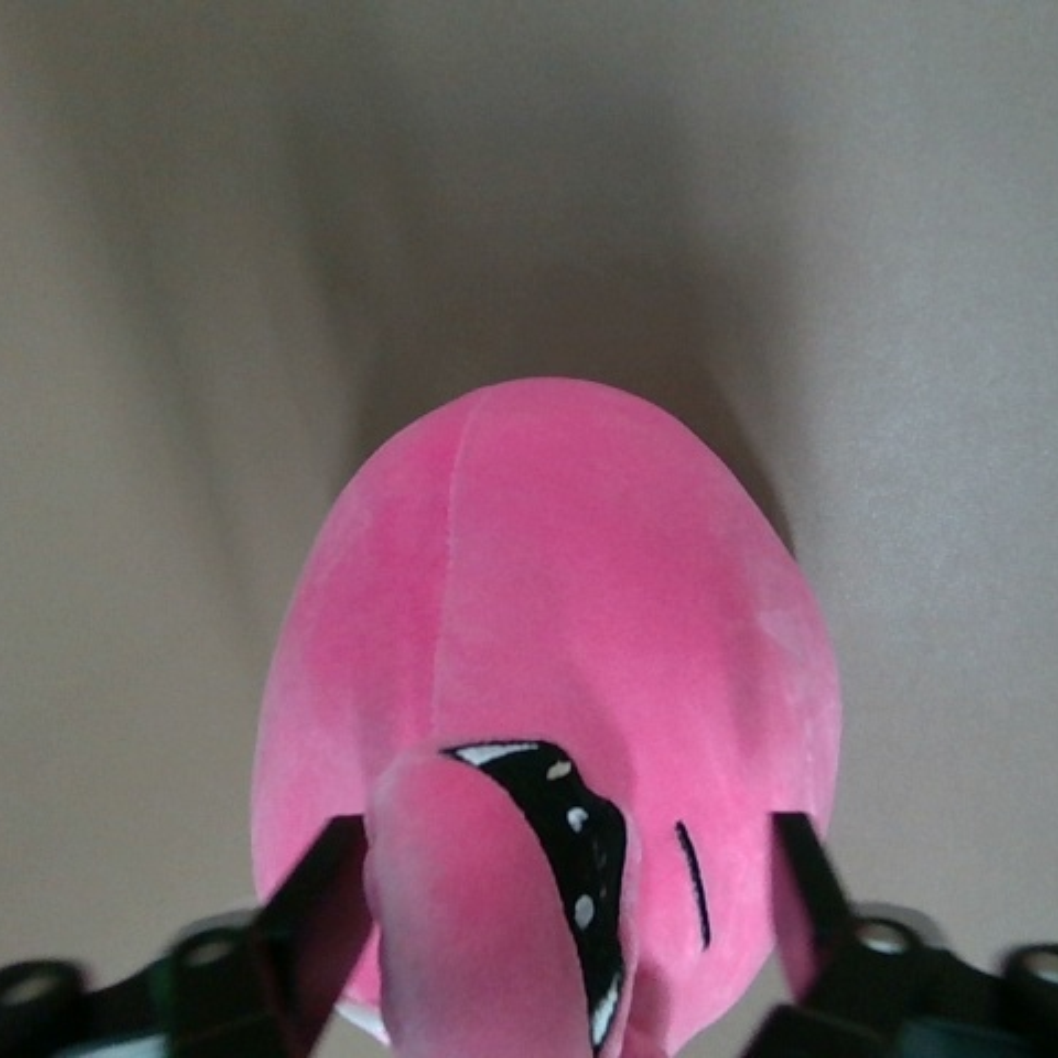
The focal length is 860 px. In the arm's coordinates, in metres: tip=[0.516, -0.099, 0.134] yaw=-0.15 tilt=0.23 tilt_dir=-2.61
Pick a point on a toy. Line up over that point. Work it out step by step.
Toy: at (545, 726)
Where the gripper would land: (661, 607)
Gap right in the picture ≈ -0.003 m
Gap up in the picture ≈ 0.027 m (as if seen from straight overhead; perspective puts the point's pixel below the landing spot)
Picture right, in the arm's axes = (cos(yaw), sin(yaw)) = (cos(-0.15), sin(-0.15)) = (0.989, -0.149)
Picture up, in the arm's axes = (-sin(yaw), cos(yaw)) = (0.149, 0.989)
Move = gap right × picture right + gap up × picture up = -0.003 × (0.989, -0.149) + 0.027 × (0.149, 0.989) = (0.001, 0.027) m
Goal = tip + move = (0.516, -0.099) + (0.001, 0.027) = (0.517, -0.072) m
Length of the move = √(0.001² + 0.027²) = 0.027 m
Lined up to begin with (within 0.02 m)? 0.027 ≥ 0.02, so no
